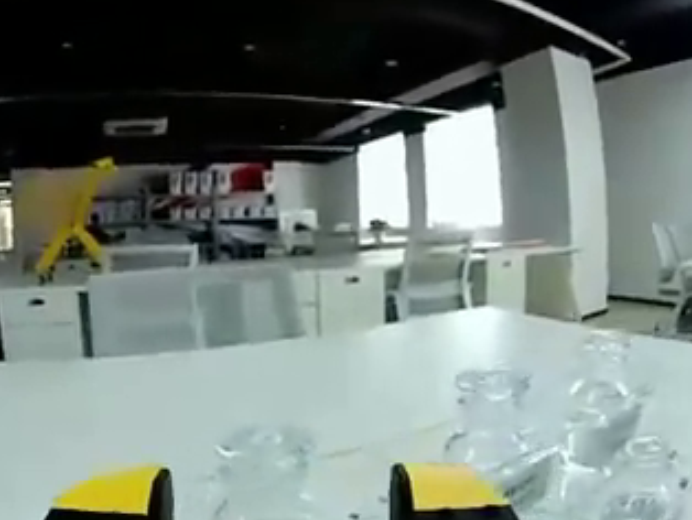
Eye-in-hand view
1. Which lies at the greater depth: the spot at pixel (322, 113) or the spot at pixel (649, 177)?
The spot at pixel (322, 113).
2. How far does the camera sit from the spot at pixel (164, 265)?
Maybe 1.94 m.
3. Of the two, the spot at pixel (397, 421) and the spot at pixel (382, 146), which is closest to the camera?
the spot at pixel (397, 421)
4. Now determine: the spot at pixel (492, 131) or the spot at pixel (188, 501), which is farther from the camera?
The spot at pixel (492, 131), it's more distant.
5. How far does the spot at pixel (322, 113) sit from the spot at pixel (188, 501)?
Roughly 5.24 m.
